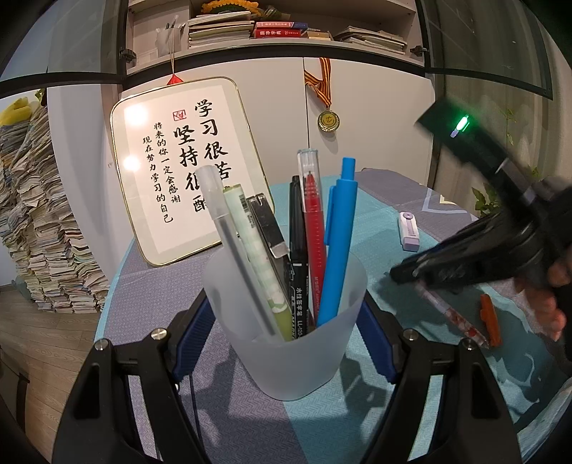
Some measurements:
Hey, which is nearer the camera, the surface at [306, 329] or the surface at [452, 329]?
surface at [306, 329]
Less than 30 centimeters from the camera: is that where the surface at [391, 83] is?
No
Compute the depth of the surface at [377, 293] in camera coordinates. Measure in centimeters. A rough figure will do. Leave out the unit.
19
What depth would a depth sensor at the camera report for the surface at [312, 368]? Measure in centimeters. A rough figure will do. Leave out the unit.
9
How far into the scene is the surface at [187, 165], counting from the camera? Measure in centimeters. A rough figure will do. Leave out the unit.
25
